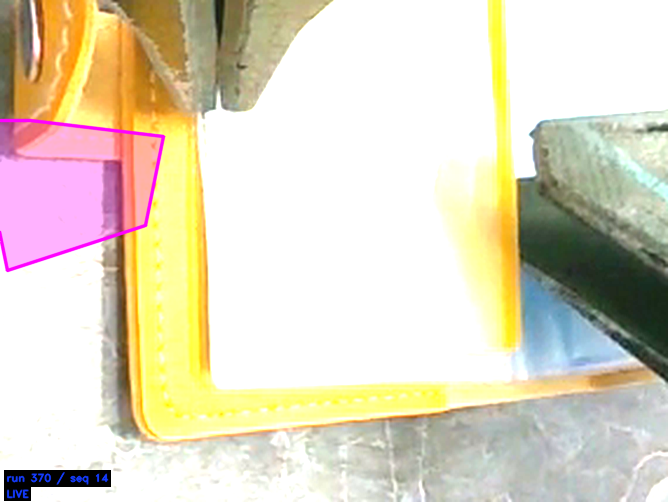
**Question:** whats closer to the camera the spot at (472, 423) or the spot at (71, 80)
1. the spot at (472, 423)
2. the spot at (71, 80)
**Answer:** 2.

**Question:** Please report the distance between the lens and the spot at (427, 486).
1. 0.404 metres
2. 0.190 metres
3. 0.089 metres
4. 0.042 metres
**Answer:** 2.

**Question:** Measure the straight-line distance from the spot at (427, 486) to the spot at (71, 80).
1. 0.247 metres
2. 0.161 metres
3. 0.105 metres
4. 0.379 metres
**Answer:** 3.

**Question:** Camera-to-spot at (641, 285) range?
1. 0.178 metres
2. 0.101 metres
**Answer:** 1.

